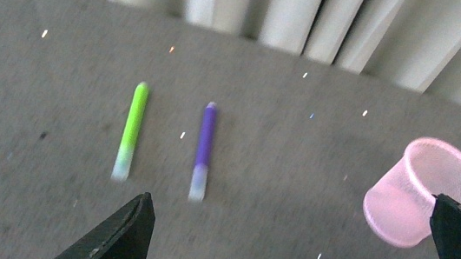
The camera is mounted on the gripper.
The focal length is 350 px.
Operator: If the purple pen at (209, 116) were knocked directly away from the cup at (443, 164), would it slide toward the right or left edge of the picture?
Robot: left
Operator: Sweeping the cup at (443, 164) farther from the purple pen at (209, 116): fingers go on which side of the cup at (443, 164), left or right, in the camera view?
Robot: left
